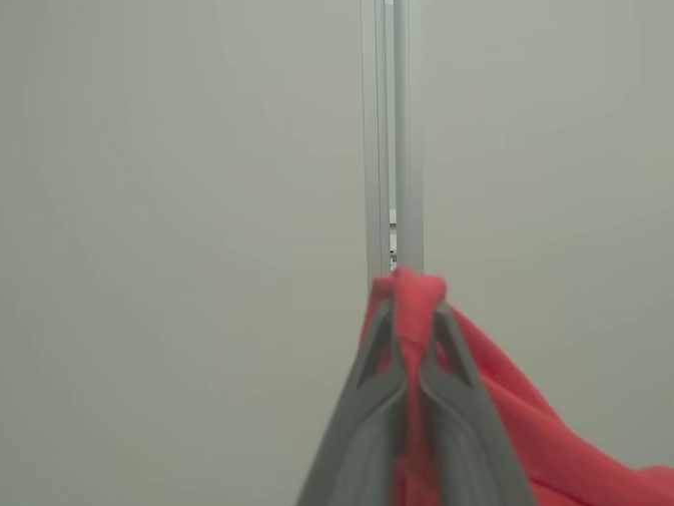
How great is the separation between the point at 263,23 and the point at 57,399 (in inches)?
20.37

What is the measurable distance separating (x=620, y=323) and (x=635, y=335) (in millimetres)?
34

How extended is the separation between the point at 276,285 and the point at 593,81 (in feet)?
1.732

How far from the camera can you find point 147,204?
633mm

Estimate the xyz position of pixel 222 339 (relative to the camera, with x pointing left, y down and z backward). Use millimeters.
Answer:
(138, 107, -640)

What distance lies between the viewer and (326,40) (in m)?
0.653

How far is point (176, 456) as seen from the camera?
25.03 inches

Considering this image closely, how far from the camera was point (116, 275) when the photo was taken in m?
0.628

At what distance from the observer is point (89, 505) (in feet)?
2.055

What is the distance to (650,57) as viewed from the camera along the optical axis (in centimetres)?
66.6

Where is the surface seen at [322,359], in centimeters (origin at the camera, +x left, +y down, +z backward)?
(1.6, 13.9, -65.4)

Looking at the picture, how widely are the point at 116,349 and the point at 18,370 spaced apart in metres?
0.107

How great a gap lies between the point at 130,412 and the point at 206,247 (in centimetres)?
21.8

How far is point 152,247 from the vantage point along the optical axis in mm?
633

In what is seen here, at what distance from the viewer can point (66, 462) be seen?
62.3cm

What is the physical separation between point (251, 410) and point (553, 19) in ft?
2.191

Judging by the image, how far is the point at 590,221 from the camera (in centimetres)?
67.6

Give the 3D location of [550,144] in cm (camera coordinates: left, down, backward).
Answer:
(-30.3, -15.7, -66.5)
